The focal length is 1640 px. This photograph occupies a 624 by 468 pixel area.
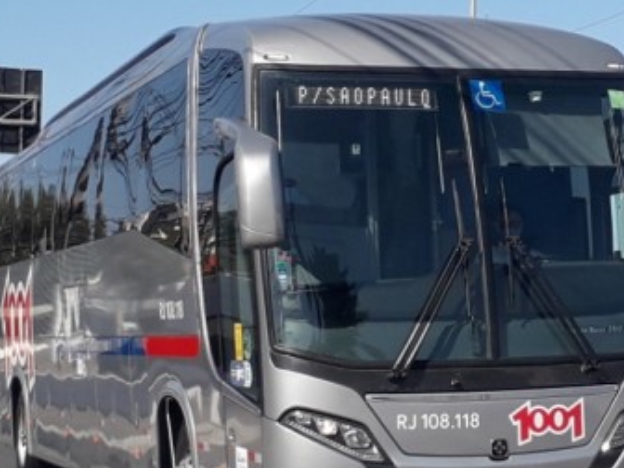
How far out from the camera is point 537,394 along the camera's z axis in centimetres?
900

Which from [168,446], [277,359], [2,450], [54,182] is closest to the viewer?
[277,359]

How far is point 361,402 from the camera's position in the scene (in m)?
8.80

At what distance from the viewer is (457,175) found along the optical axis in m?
9.29

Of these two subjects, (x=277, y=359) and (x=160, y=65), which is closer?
(x=277, y=359)

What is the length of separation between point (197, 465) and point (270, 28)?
274 cm

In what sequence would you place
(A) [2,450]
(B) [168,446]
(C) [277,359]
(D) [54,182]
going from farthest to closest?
(A) [2,450], (D) [54,182], (B) [168,446], (C) [277,359]

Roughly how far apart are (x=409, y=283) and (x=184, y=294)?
6.59 feet

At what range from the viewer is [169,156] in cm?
1107

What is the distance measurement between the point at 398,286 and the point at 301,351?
643mm

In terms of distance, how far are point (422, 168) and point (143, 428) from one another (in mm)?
3456

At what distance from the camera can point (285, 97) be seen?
30.8ft

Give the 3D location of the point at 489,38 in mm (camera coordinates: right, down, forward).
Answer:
(1085, -1199, 10017)

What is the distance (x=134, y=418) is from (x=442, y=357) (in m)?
3.76

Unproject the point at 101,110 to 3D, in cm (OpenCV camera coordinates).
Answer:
(-179, -105, 1391)

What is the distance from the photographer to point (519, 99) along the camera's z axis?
378 inches

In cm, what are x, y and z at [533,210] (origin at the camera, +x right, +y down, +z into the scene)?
(127, -13, 934)

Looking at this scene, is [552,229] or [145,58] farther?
[145,58]

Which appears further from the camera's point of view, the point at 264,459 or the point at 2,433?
the point at 2,433

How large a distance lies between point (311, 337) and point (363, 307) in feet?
1.07

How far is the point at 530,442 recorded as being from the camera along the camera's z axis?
29.5ft

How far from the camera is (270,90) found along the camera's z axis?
30.8ft

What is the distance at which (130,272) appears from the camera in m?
12.1
